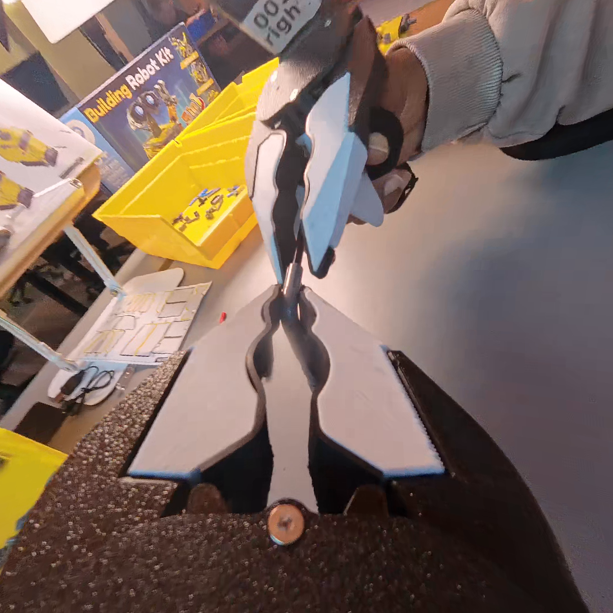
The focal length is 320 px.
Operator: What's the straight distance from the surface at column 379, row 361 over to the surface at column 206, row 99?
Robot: 759 mm
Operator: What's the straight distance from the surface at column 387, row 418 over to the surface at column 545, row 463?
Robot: 140 mm
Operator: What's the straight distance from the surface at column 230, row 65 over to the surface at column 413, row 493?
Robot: 884 mm
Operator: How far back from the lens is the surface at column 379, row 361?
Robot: 93 mm
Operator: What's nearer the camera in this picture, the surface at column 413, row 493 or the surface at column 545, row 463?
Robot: The surface at column 413, row 493
